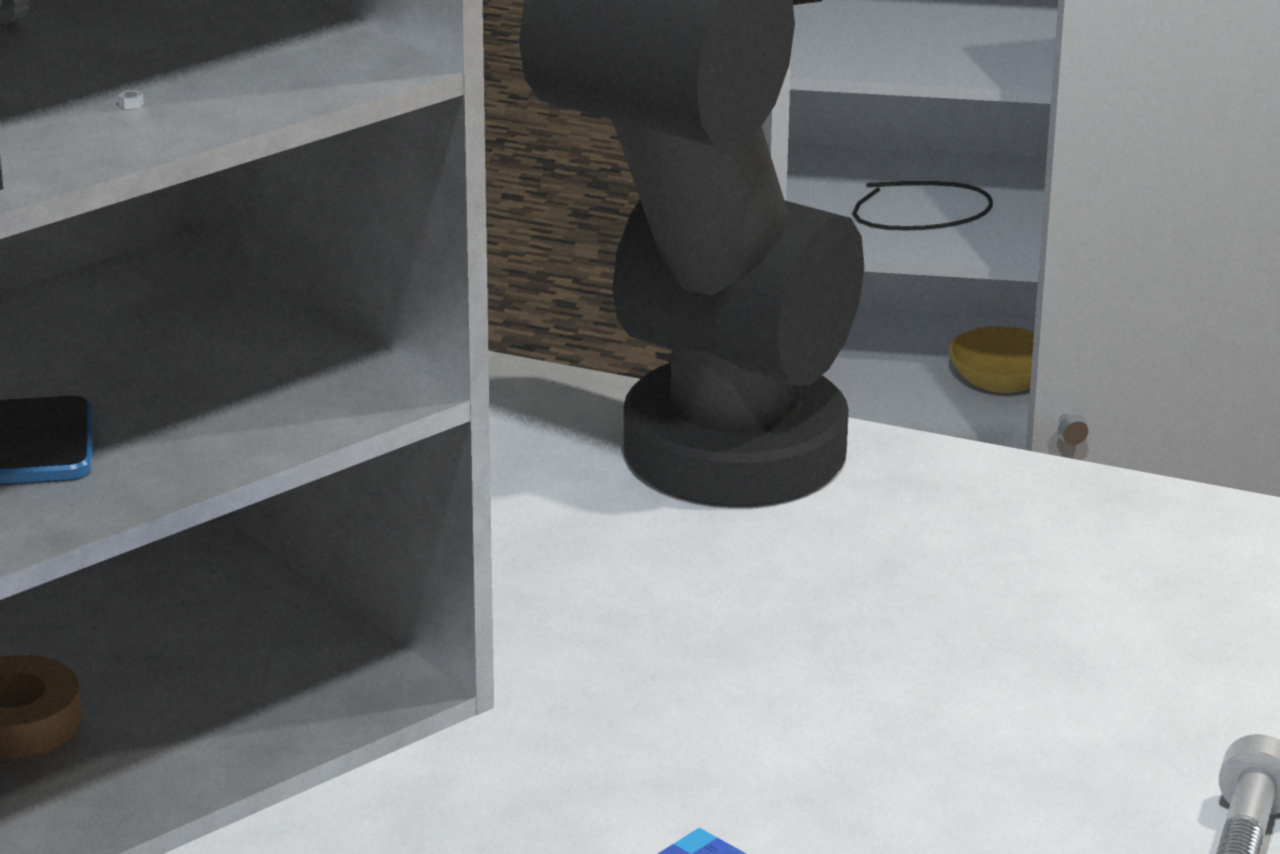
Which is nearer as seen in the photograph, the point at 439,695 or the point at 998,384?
the point at 439,695

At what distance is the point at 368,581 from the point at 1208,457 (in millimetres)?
1433

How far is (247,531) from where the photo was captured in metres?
1.845

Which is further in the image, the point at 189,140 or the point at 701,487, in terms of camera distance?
the point at 701,487

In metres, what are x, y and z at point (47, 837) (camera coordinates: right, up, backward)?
(-0.284, -0.197, -1.598)

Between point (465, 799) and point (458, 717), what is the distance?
6.8 centimetres

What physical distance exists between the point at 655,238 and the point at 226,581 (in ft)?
0.989

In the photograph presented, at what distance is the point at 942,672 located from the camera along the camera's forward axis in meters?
1.750

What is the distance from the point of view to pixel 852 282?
6.237 ft

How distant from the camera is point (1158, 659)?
1763 mm

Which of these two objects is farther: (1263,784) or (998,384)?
(998,384)

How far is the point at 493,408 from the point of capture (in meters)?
2.000

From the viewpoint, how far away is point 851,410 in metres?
3.148

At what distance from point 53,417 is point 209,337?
0.118 m

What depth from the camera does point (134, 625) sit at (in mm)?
1764

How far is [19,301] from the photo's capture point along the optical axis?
1.713 metres

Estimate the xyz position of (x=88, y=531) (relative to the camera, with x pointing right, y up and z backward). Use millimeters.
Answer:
(-250, -47, -1512)
